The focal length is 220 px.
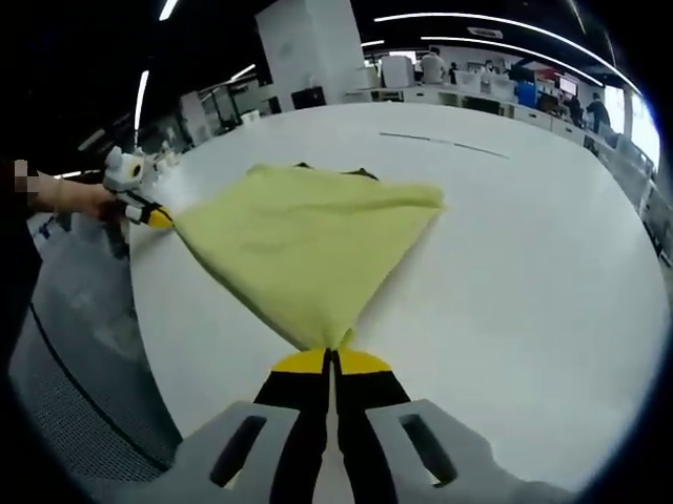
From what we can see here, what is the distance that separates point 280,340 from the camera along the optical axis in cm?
14.5

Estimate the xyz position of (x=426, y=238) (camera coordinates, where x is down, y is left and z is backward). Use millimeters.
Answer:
(-13, -85, -189)

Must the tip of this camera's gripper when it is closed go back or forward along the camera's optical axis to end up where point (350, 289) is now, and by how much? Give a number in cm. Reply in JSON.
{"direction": "forward", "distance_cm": 2.9}

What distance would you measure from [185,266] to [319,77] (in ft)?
9.772

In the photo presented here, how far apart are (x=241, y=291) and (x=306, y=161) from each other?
0.985ft

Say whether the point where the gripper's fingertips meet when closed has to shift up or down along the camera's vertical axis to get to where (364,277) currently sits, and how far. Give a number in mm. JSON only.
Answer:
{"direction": "up", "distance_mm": 37}

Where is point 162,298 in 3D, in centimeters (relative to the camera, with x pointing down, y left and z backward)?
(5.4, 19.9, -20.2)

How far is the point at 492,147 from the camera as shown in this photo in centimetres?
33.1

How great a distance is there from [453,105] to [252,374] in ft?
9.772

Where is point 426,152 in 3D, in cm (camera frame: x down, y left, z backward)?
(-17.5, -16.5, -33.8)

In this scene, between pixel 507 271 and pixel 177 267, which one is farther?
pixel 177 267

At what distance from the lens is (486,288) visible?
138 mm

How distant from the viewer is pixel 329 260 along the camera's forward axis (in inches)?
7.29

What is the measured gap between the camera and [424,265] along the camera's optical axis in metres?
0.169

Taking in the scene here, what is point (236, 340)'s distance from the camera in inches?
5.94

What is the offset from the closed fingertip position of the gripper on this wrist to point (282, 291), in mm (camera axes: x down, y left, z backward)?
(-25, 51, -45)

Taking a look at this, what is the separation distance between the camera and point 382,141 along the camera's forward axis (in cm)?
41.3

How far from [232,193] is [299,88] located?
3.040m

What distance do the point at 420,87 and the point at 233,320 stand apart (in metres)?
2.518

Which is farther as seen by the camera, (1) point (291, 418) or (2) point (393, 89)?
(2) point (393, 89)

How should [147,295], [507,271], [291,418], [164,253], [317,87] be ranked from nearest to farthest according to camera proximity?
[291,418] < [507,271] < [147,295] < [164,253] < [317,87]

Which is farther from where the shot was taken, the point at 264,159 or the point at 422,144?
the point at 264,159

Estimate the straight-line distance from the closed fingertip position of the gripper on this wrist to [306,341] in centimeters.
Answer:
3.0

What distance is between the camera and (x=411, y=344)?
0.125 metres

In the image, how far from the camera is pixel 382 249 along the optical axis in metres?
0.181

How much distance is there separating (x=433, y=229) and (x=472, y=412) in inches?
6.33

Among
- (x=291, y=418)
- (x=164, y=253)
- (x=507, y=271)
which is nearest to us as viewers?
(x=291, y=418)
